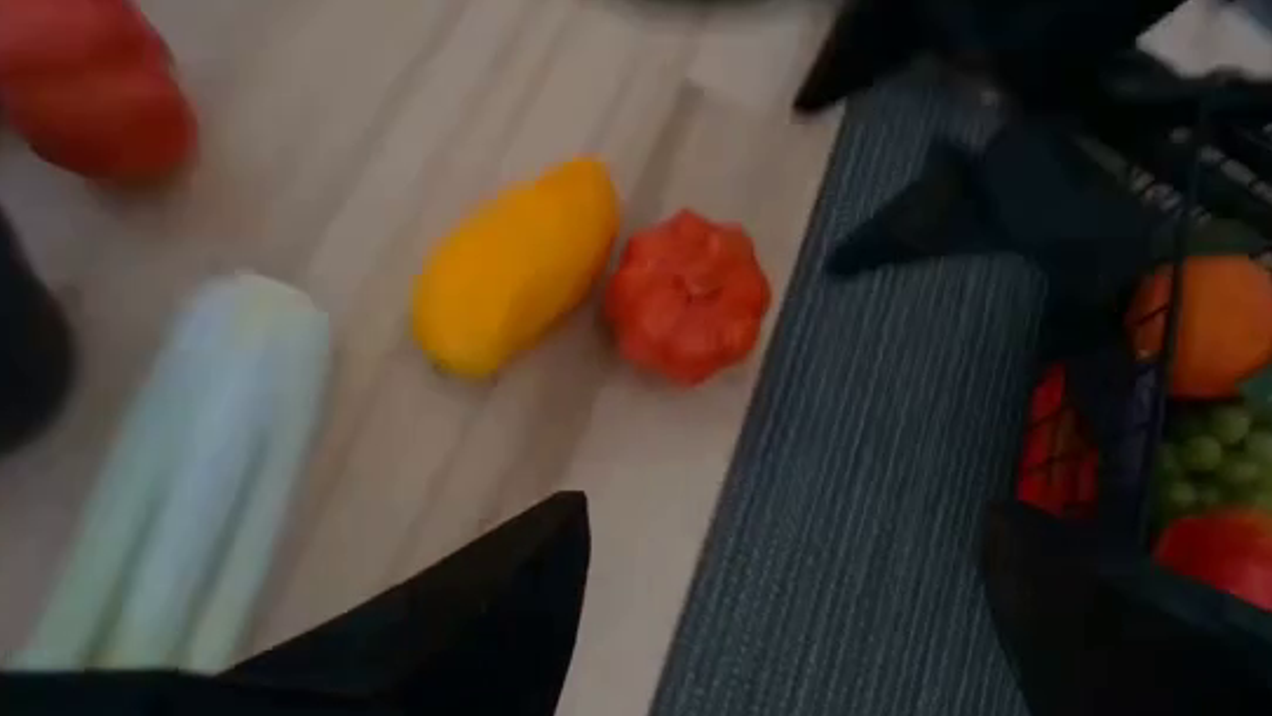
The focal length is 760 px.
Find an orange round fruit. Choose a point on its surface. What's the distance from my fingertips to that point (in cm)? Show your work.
Where the fingertips would meet: pixel (798, 536), depth: about 11.0 cm
Orange round fruit: pixel (1230, 313), depth: about 36.7 cm
Ahead = object depth - fingertip depth = 36.7 - 11.0 = 25.7 cm
Right of the fingertips: about 23.5 cm
Down from the fingertips: about -6.3 cm
Total distance = sqrt(ahead^2 + right^2 + down^2) = sqrt(25.7^2 + 23.5^2 + (-6.3)^2) = 35.4 cm
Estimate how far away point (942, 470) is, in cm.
41.4
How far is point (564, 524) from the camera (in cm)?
9.3
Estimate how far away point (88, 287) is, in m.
0.30
